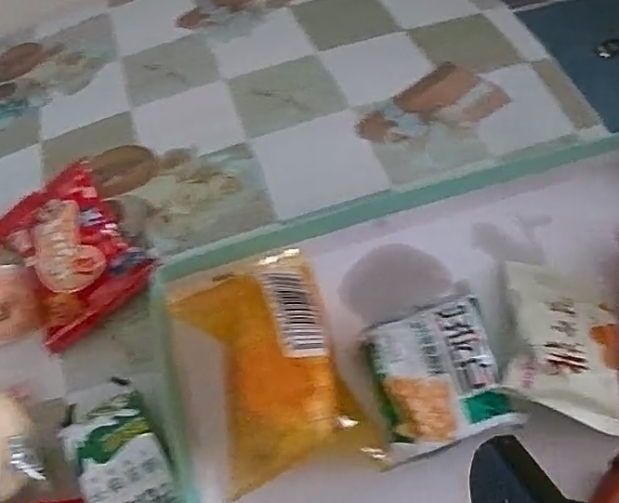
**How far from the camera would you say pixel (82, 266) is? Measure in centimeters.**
27.3 centimeters

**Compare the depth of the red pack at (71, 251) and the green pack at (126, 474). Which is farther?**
The red pack

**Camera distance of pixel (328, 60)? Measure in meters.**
0.371 meters

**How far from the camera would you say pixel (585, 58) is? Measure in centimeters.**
36.2 centimeters

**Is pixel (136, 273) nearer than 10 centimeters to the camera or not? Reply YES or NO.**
NO

